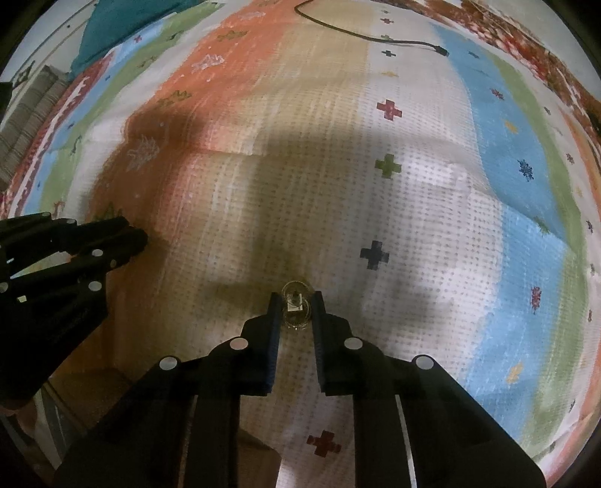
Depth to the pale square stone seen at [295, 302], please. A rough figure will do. Roughly 12 cm.
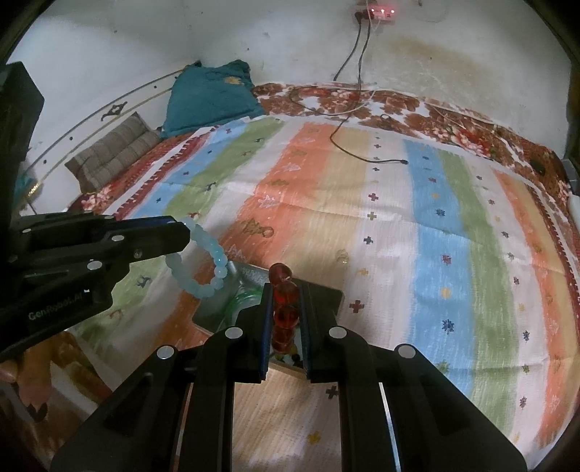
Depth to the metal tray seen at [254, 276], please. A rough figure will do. Roughly 26 cm.
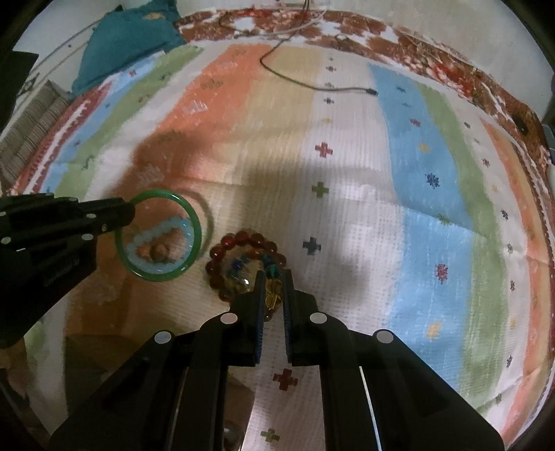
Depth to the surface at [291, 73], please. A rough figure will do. Roughly 30 cm.
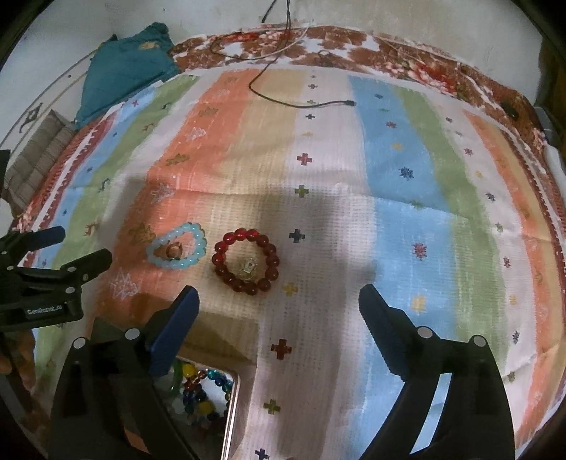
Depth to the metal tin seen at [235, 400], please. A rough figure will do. Roughly 11 cm.
